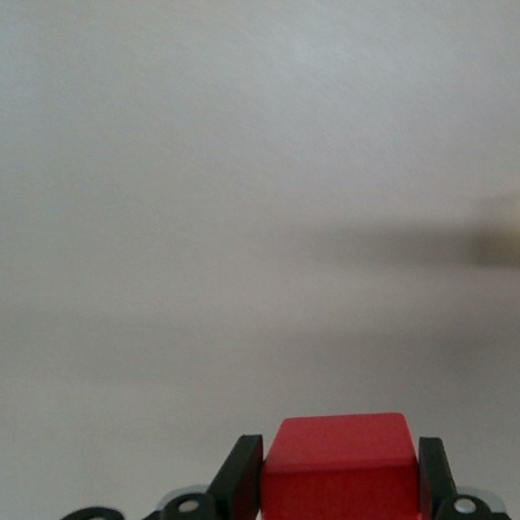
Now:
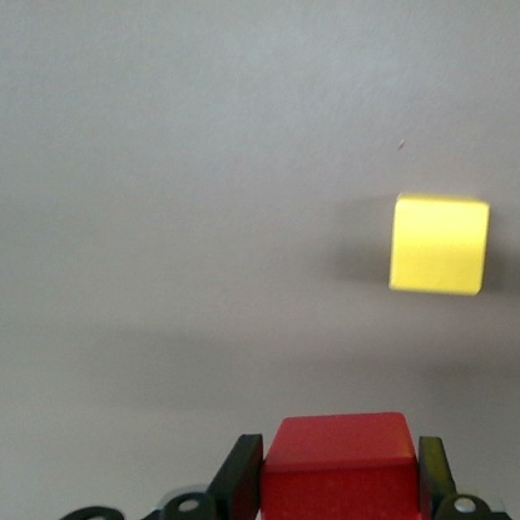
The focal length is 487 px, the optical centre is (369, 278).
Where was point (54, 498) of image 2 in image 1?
[214, 466]
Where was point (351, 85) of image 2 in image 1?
[492, 96]
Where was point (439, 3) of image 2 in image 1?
out of view
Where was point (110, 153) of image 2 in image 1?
[275, 163]
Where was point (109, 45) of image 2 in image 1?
[277, 69]
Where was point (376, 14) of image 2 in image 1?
[517, 32]
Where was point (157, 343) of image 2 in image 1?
[311, 329]
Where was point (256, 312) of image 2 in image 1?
[401, 298]
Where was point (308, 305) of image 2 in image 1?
[448, 289]
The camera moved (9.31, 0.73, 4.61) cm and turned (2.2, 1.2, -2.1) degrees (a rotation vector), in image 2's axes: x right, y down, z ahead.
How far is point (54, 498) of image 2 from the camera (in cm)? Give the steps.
Same point in image 1: (214, 466)
Lens distortion: small
Without the rotation = (214, 466) rotated by (-2.2, -1.2, 2.1) degrees = (193, 483)
Disparity in x = 193 - 54 = 139 px
Pixels from centre = 193 - 369 = -176 px
Depth = (focal length · move right - pixels from centre · move ahead) / disparity = (487 · 9.31 - (-176) · 4.61) / 139 = (4533.97 - (-811.36)) / 139 = 5345.33 / 139 = 38.5 cm
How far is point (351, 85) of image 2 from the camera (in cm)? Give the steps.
Same point in image 1: (492, 96)
Lens distortion: small
Without the rotation = (492, 96) rotated by (-2.2, -1.2, 2.1) degrees = (486, 122)
Disparity in x = 486 - 351 = 135 px
Pixels from centre = 486 - 369 = 117 px
Depth = (focal length · move right - pixels from centre · move ahead) / disparity = (487 · 9.31 - 117 · 4.61) / 135 = (4533.97 - 539.37) / 135 = 3994.6 / 135 = 29.6 cm
